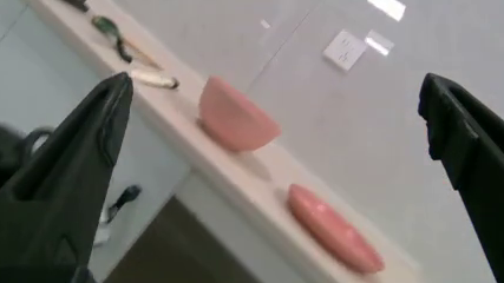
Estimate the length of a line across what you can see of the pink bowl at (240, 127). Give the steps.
Real size ~ 12.4 cm
Endpoints: (201, 94), (263, 146)
Size in pixels = sqrt((263 - 201)**2 + (146 - 94)**2) = 81 px
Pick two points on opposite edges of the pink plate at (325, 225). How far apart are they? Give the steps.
Real size ~ 15.5 cm
Endpoints: (288, 191), (376, 271)
Size in pixels = sqrt((376 - 288)**2 + (271 - 191)**2) = 119 px
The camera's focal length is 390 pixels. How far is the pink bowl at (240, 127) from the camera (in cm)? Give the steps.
Depth = focal length * real size / size in pixels = 390 * 12.4 / 81 = 59.7 cm
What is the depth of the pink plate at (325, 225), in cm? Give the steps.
Depth = focal length * real size / size in pixels = 390 * 15.5 / 119 = 50.8 cm
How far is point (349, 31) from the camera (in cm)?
102.6
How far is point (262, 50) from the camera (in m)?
1.10
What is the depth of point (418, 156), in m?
0.94
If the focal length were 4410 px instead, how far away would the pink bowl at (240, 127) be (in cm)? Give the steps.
Depth = focal length * real size / size in pixels = 4410 * 12.4 / 81 = 675.1 cm
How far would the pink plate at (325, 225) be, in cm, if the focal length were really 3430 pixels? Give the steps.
Depth = focal length * real size / size in pixels = 3430 * 15.5 / 119 = 446.8 cm
